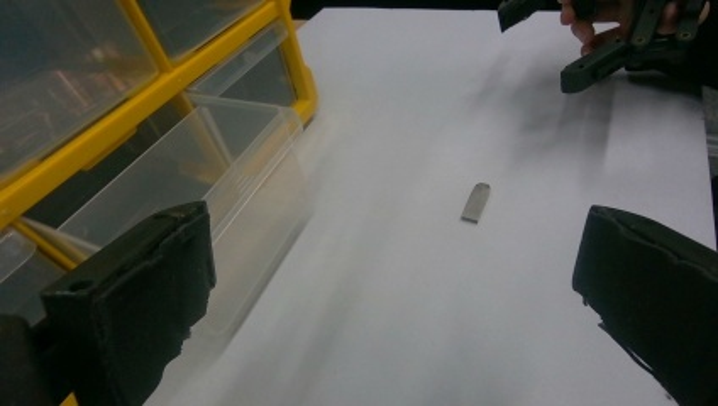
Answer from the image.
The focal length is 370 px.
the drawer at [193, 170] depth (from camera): 25.1 centimeters.
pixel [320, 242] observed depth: 27.6 centimeters.
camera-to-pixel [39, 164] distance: 18.6 centimeters.
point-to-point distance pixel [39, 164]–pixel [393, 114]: 28.3 centimeters.
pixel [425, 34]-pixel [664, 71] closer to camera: Pixel [664, 71].
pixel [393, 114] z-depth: 37.5 centimeters.
